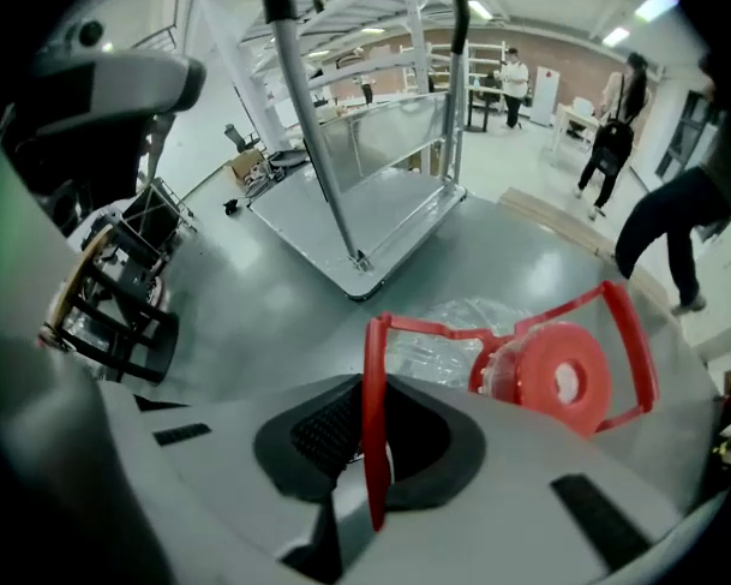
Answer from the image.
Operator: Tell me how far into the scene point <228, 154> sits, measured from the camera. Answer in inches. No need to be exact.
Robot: 147 in
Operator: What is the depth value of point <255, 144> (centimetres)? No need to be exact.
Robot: 341 cm
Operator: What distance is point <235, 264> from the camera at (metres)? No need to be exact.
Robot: 1.05 m
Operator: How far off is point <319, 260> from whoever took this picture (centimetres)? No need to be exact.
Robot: 61 cm
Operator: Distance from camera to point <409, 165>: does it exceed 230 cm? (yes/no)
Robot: no
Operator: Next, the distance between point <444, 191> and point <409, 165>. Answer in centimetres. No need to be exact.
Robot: 100 cm
